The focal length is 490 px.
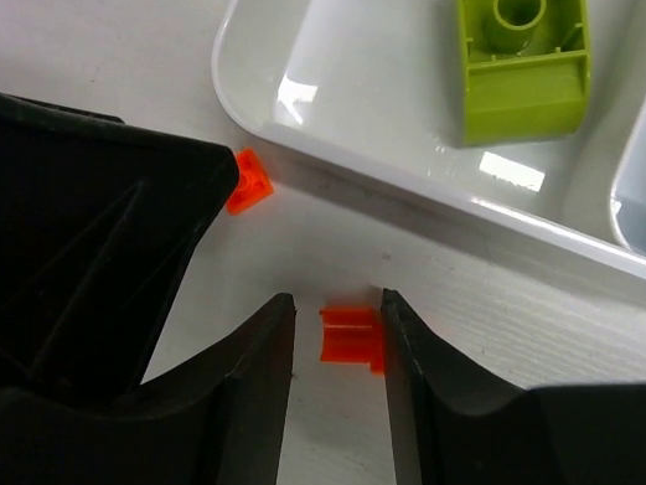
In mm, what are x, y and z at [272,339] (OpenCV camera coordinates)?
(-11, 21, 107)

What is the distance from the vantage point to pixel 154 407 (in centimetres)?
6.8

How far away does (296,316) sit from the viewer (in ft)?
0.52

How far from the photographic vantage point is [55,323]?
0.09 metres

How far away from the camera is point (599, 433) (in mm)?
31

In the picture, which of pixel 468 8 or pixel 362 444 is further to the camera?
pixel 362 444

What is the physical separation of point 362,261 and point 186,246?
0.06 metres

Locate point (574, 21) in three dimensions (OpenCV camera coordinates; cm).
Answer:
(6.4, -5.6, 11.8)

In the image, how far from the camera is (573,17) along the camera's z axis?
4.68 inches

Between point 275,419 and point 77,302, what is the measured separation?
4.9 centimetres

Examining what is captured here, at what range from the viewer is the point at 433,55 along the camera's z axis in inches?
5.78

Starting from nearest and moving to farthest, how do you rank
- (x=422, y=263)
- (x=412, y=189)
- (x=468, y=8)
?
1. (x=412, y=189)
2. (x=468, y=8)
3. (x=422, y=263)

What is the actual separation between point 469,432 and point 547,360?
0.376 feet

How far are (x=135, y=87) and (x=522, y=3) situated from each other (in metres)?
0.12

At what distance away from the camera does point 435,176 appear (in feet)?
0.48

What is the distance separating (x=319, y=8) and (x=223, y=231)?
0.254ft

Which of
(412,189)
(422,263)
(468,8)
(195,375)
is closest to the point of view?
(195,375)

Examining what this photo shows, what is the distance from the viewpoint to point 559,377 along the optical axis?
0.466ft

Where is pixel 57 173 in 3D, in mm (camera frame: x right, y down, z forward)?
(-48, -13, 91)

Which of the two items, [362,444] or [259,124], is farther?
[362,444]

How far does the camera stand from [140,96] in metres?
0.17

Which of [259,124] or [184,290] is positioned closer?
[259,124]

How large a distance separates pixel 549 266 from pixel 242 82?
0.10 m
